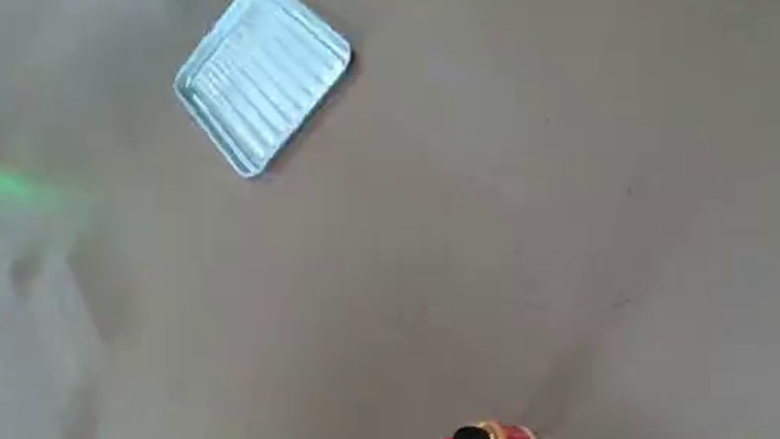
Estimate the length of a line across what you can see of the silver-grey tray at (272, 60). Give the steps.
Physical span ≈ 20.2 cm
Edges: (209, 136), (310, 10)
Span in the image = √((310 − 209)² + (136 − 10)²) = 161 px
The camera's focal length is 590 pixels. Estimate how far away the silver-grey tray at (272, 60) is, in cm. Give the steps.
Depth = focal length × physical span ÷ span in the image = 590 × 20.2 ÷ 161 = 74.0 cm
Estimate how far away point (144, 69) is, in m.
0.870
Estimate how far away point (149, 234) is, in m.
0.762
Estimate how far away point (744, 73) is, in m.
0.468
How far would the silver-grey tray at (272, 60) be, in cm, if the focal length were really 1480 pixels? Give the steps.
Depth = focal length × physical span ÷ span in the image = 1480 × 20.2 ÷ 161 = 185.7 cm
